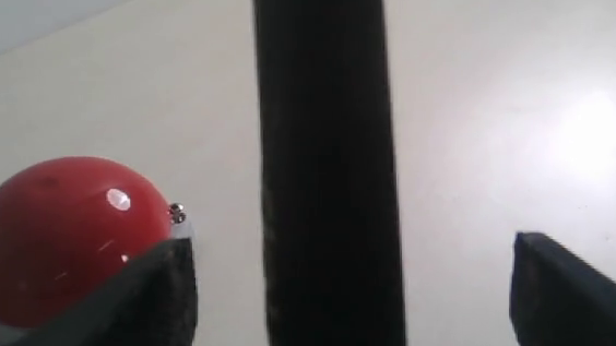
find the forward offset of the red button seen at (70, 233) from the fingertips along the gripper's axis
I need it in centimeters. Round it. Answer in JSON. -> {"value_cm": 9}
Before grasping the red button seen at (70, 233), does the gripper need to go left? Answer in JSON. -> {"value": true}
